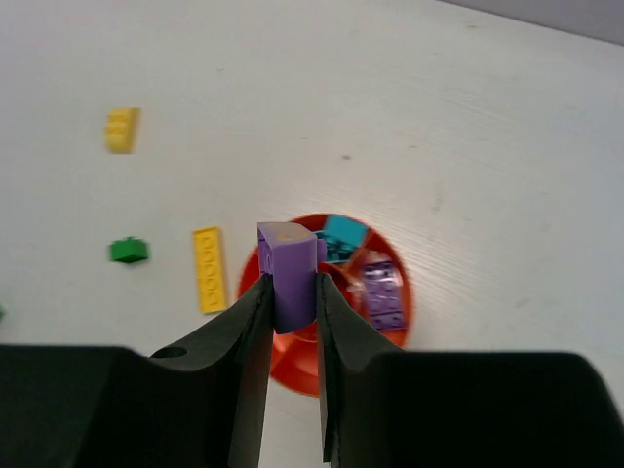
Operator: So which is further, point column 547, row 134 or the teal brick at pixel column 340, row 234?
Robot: point column 547, row 134
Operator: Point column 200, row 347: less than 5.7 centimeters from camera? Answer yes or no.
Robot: no
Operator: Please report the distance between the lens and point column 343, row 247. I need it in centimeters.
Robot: 31.7 centimeters
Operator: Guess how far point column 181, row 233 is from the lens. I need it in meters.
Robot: 0.457 meters
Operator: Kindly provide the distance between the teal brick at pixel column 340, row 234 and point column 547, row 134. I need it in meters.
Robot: 0.257 meters
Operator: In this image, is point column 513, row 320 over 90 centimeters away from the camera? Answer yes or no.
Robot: no
